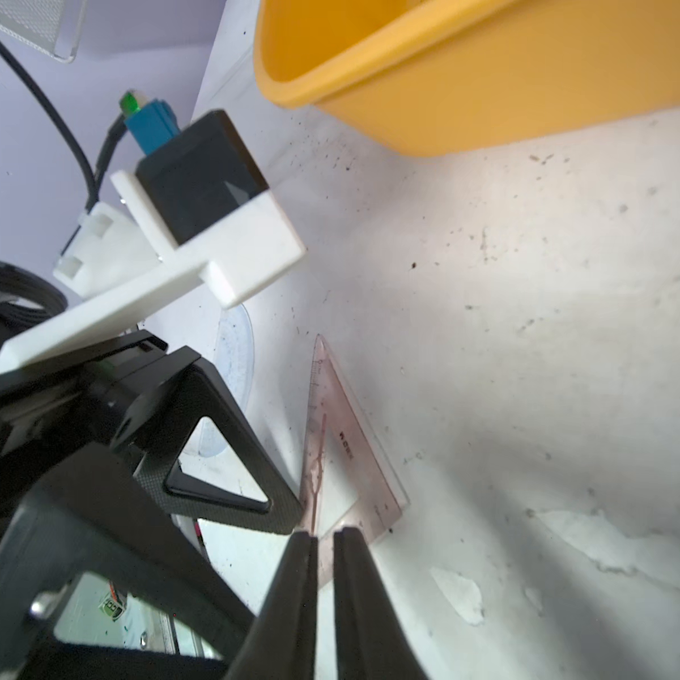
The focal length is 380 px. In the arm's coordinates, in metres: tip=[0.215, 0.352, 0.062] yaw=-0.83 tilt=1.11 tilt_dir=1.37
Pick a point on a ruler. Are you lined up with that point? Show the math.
Ruler: pixel (374, 511)
Spot straight below the gripper: (437, 535)
Error right in the picture ≈ -0.028 m
Error up in the picture ≈ 0.005 m
Picture right, in the arm's axes = (cos(yaw), sin(yaw)) = (cos(-0.83), sin(-0.83)) = (0.675, -0.738)
Picture up, in the arm's axes = (-sin(yaw), cos(yaw)) = (0.738, 0.675)
Move = error right * picture right + error up * picture up = -0.028 * (0.675, -0.738) + 0.005 * (0.738, 0.675) = (-0.015, 0.024) m
Target = tip + move = (0.215, 0.352) + (-0.015, 0.024) = (0.200, 0.376) m
Length of the move = sqrt((-0.015)^2 + 0.024^2) = 0.028 m
Lined up (within 0.02 m)? 0.028 >= 0.02, so no
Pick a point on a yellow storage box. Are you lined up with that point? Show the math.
Yellow storage box: pixel (359, 64)
Spot straight below the gripper: (437, 535)
Error right in the picture ≈ 0.037 m (measured parallel to the ground, though from here the point appears left of the landing spot)
Error up in the picture ≈ 0.100 m
Picture right, in the arm's axes = (cos(yaw), sin(yaw)) = (cos(-0.83), sin(-0.83)) = (0.675, -0.738)
Picture up, in the arm's axes = (-sin(yaw), cos(yaw)) = (0.738, 0.675)
Move = error right * picture right + error up * picture up = 0.037 * (0.675, -0.738) + 0.100 * (0.738, 0.675) = (0.099, 0.040) m
Target = tip + move = (0.215, 0.352) + (0.099, 0.040) = (0.314, 0.392) m
Length of the move = sqrt(0.099^2 + 0.040^2) = 0.107 m
Lined up (within 0.02 m)? 0.107 >= 0.02, so no
